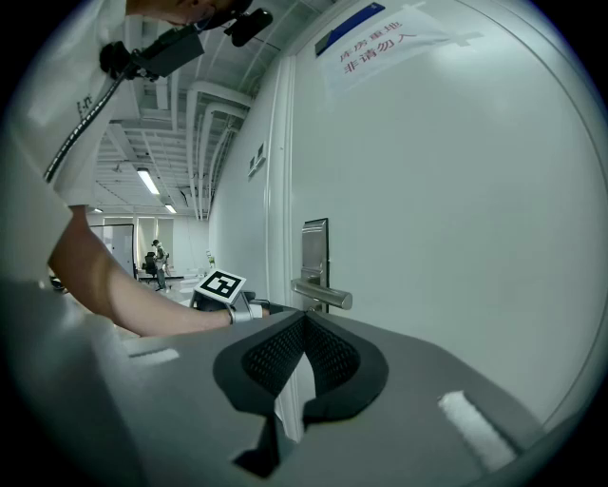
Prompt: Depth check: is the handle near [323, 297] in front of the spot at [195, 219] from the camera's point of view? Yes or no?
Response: Yes.

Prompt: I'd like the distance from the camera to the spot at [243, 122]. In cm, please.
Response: 100.1 centimetres.

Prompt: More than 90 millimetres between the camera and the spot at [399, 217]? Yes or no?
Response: Yes.

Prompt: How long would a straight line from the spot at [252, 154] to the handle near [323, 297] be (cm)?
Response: 78.7 centimetres.

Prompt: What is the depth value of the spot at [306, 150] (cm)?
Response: 32.0 centimetres.

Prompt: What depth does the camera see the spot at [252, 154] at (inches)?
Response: 26.4 inches.

